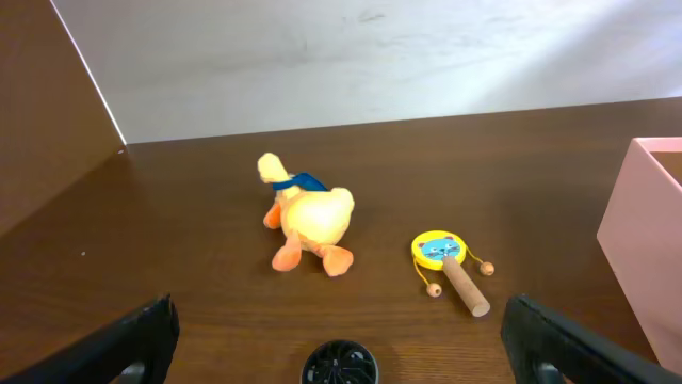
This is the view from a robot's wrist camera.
camera depth of the yellow plush duck	336 mm.
the small wooden rattle drum forward distance from tips along the gripper's axis	203 mm.
the small wooden rattle drum left-right relation to gripper	Right.
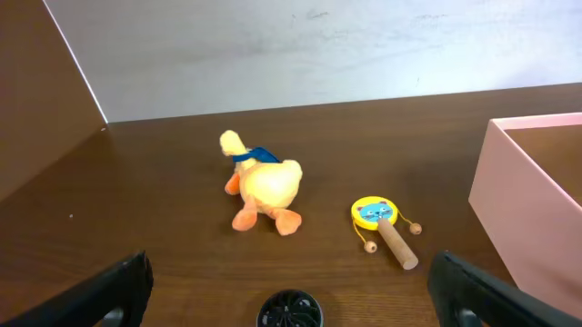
camera depth of the yellow plush duck	335 mm.
the box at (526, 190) forward distance from tips along the gripper's axis	126 mm.
the yellow plush duck left-right relation to gripper	Left.
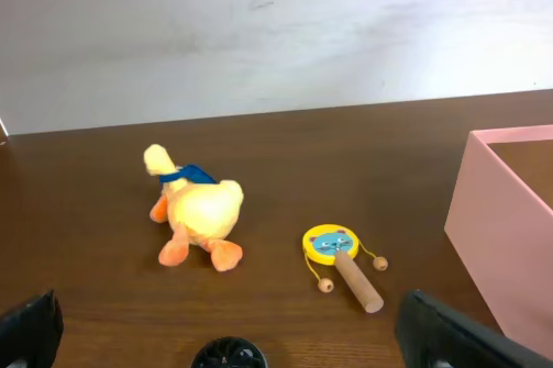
camera depth of the yellow plush duck	335 mm.
the black disc forward distance from tips along the gripper's axis	88 mm.
the yellow plush duck left-right relation to gripper	Left.
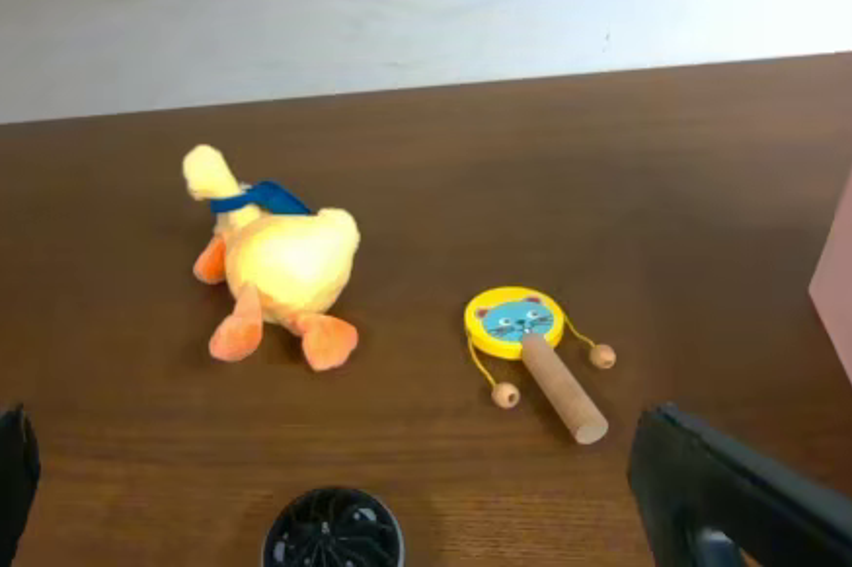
camera depth of the yellow plush duck	335 mm.
the small wooden rattle drum forward distance from tips along the gripper's axis	202 mm.
the small wooden rattle drum left-right relation to gripper	Right.
